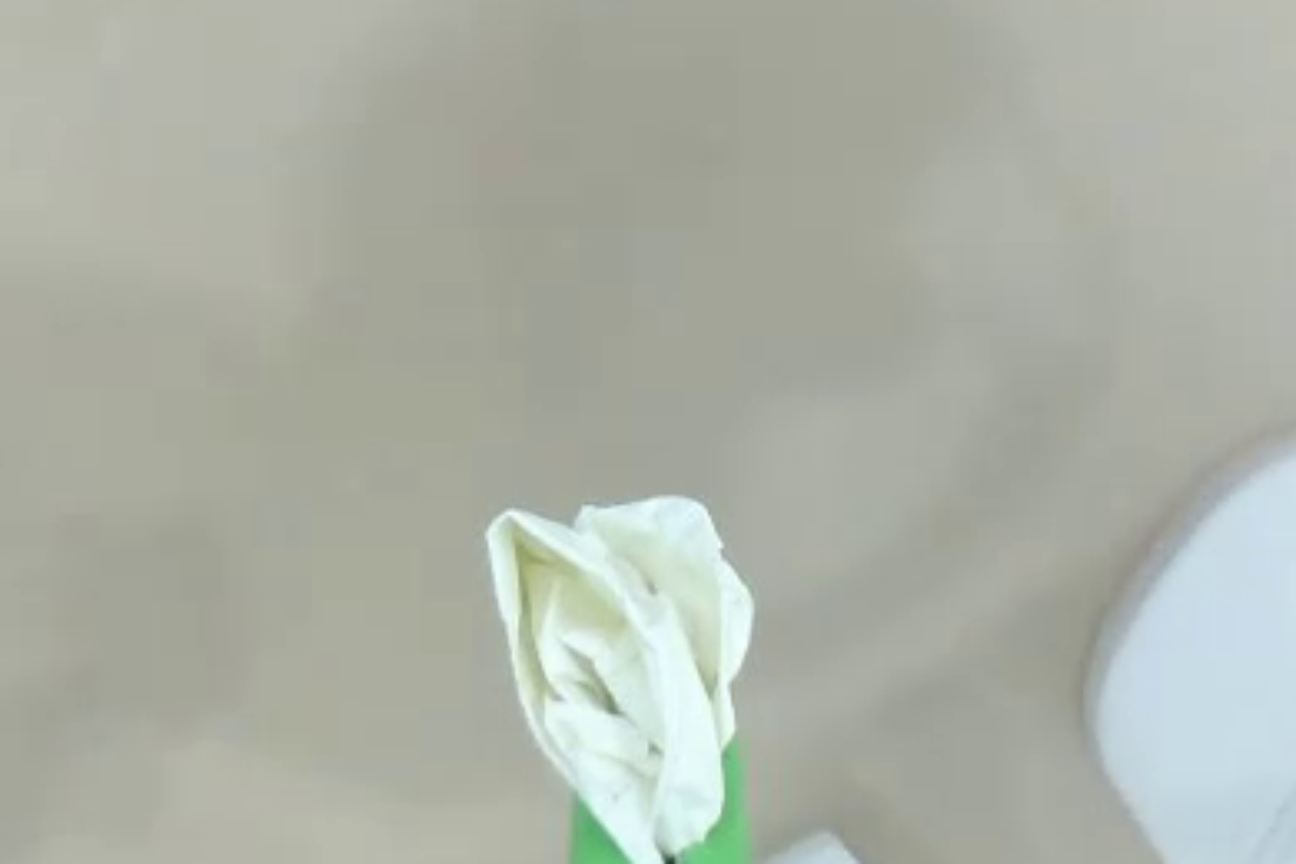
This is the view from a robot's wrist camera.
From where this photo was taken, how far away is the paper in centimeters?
12.3
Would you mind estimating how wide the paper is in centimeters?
2.3
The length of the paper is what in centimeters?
3.7
